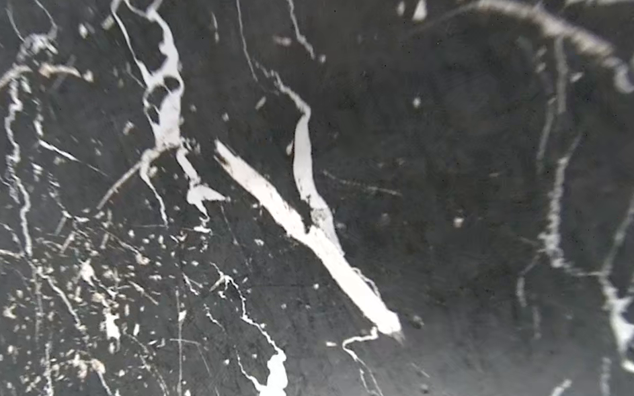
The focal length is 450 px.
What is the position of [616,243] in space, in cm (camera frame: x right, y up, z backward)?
(7.6, -1.2, -12.9)

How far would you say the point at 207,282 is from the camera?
15.3 centimetres

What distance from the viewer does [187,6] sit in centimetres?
15.0

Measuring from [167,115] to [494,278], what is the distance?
0.11 metres

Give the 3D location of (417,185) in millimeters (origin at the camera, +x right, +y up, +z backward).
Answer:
(28, 2, -138)

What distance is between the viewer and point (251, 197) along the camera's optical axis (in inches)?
5.83

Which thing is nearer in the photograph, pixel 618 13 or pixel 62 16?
pixel 618 13

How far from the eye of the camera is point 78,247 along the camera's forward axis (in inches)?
6.41

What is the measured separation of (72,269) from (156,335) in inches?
1.66

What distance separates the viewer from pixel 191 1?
0.492ft

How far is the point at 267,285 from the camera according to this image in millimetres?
148

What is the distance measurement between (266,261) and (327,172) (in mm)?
33

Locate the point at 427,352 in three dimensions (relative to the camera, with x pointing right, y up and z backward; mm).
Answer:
(33, -45, -139)

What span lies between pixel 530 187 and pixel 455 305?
3.6 centimetres

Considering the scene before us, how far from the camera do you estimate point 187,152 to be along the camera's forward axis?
0.15 meters

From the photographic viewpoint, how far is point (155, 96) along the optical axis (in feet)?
0.50

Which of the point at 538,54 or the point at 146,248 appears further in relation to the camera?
the point at 146,248

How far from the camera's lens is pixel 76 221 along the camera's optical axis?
162 mm

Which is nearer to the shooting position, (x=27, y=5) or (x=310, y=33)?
(x=310, y=33)

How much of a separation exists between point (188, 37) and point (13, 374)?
0.493ft

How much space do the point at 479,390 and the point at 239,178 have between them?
0.10 meters
